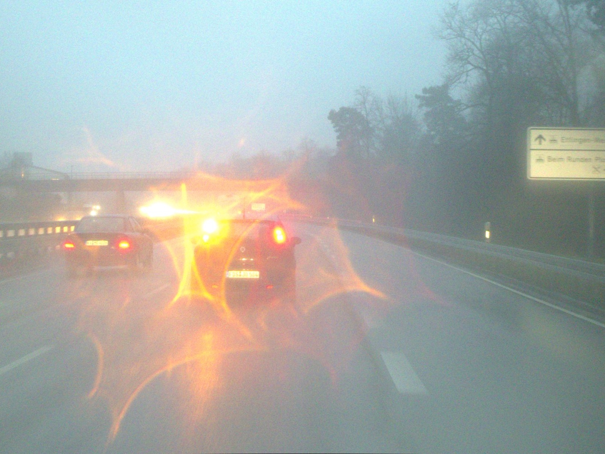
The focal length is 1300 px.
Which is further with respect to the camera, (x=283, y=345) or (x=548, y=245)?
(x=548, y=245)

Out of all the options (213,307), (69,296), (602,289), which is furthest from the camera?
(602,289)

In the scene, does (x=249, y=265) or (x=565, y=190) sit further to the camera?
(x=565, y=190)

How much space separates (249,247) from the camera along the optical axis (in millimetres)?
19090

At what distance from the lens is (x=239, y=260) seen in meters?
19.1

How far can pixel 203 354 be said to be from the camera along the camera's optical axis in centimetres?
1892

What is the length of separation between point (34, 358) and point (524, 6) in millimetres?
32367

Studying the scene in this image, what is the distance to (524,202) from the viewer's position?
4318 centimetres

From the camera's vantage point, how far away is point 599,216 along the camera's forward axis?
141 feet

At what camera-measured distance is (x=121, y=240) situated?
28.1 metres

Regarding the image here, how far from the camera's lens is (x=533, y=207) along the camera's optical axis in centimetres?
4316

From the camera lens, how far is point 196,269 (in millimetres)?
19091

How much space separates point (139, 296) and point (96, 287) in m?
0.95

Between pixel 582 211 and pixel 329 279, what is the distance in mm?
25529

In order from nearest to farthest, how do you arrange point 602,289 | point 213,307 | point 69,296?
point 213,307, point 69,296, point 602,289

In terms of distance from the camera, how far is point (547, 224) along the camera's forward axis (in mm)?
43085

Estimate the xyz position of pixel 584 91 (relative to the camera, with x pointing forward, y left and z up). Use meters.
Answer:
(42.75, -9.31, 4.43)

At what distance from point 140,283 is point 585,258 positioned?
64.4 ft

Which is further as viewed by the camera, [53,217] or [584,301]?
[584,301]

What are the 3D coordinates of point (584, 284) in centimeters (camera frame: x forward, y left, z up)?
(4290, -933, -188)

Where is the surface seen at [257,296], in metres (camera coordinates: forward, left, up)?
(19.03, 0.66, -1.01)

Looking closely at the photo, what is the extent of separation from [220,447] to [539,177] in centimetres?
3592

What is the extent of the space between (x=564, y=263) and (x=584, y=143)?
13.1ft
